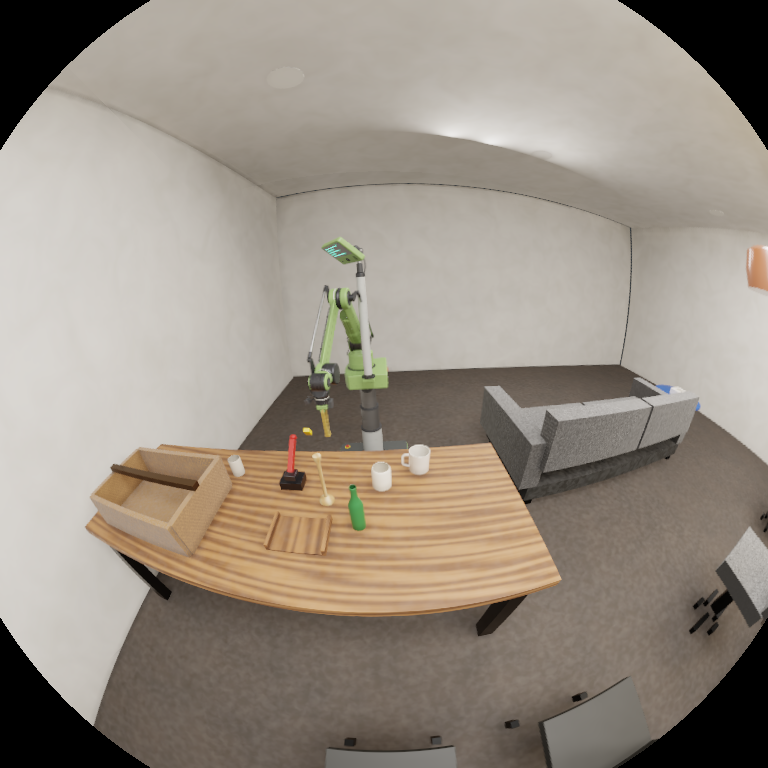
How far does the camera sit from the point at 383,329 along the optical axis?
14.781ft

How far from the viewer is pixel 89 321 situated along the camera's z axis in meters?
0.86

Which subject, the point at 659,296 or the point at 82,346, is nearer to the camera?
the point at 82,346

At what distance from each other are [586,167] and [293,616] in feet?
16.39

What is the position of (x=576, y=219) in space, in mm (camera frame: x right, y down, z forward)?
(3713, -3173, 3606)

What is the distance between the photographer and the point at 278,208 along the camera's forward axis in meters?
3.66

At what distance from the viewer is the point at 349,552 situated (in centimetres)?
83.8

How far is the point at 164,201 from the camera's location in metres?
1.30

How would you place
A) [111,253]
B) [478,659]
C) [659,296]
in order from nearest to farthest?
[478,659] → [111,253] → [659,296]

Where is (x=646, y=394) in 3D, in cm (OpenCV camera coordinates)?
(319.2, 12.8, 219.0)

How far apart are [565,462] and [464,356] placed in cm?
332.4

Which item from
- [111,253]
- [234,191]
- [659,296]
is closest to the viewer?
[111,253]

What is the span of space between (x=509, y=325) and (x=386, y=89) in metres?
4.16

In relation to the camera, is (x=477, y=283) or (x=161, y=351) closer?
(x=161, y=351)

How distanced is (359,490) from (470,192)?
15.344 feet

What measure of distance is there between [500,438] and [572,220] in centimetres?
471.2

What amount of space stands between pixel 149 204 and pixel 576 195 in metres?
5.44

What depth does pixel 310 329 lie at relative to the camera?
4.49 metres

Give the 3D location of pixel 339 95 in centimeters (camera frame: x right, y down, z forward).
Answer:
(-34.2, -221.7, 120.5)

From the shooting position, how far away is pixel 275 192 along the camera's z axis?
10.666 feet

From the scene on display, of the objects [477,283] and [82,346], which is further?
[477,283]

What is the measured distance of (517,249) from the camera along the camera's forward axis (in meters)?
3.93

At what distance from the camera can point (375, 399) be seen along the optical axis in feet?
6.61
